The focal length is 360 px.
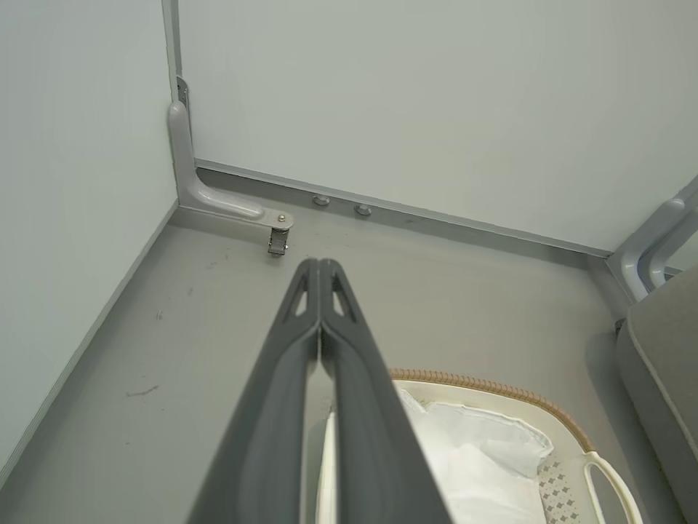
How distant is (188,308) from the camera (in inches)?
21.87

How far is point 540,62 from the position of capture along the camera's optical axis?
55.5 centimetres

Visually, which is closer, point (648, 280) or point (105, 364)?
point (105, 364)

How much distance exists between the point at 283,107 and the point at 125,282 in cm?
38.9

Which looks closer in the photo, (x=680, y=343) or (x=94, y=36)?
(x=94, y=36)

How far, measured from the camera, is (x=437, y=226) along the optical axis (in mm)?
869

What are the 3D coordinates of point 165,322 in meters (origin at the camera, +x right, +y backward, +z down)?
(-0.286, -0.528, 0.095)

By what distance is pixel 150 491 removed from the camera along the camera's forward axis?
0.390 metres

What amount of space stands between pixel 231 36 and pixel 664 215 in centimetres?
87.7

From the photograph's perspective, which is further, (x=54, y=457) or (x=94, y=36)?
(x=54, y=457)

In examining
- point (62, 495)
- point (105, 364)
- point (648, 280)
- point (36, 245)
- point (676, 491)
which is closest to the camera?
point (36, 245)

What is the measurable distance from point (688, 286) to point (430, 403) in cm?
43.3

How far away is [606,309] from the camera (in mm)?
820

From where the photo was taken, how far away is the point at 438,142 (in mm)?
656

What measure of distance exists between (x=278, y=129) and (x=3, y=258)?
1.582ft

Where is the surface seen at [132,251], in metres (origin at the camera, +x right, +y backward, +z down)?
(-0.306, -0.471, -0.015)

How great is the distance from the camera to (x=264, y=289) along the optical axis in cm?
62.0

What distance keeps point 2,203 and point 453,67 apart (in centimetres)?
59.8

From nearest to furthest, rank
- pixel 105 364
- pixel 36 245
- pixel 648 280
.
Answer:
pixel 36 245 → pixel 105 364 → pixel 648 280

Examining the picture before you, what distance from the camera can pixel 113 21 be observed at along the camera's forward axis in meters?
0.313

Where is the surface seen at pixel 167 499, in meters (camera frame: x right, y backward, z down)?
(-0.209, -0.391, 0.277)

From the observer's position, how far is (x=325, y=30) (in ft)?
1.706

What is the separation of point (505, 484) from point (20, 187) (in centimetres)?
60.2
